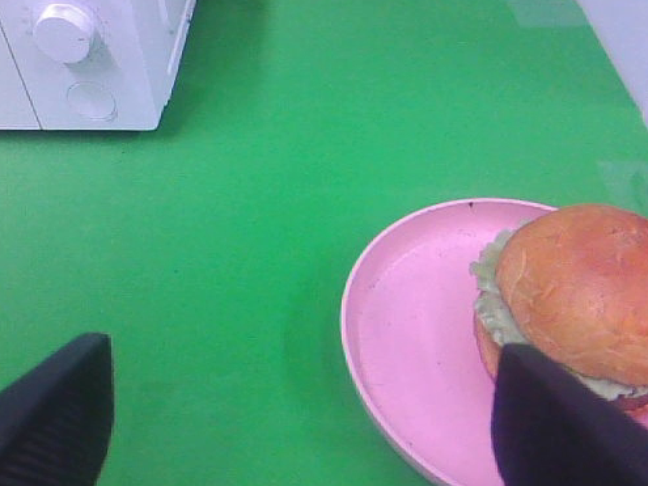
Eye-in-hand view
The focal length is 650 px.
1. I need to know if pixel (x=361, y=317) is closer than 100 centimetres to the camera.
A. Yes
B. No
A. Yes
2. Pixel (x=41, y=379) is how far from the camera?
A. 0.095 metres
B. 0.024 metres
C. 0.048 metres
A. 0.095 metres
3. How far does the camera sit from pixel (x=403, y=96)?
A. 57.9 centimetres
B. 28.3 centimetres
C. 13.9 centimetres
A. 57.9 centimetres
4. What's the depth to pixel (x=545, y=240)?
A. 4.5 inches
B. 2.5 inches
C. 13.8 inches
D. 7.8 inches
C. 13.8 inches
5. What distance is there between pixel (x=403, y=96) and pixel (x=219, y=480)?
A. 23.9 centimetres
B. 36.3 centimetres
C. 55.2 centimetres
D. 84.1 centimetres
B. 36.3 centimetres
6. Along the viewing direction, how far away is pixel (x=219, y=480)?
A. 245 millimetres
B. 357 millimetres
B. 357 millimetres
